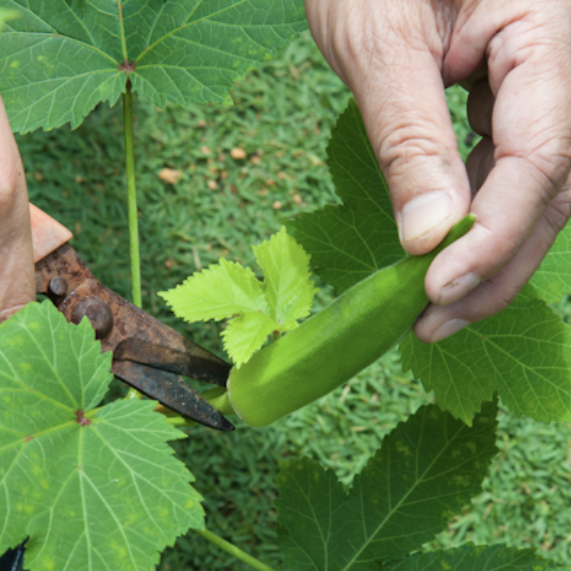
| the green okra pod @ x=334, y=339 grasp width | 2.5 centimetres |
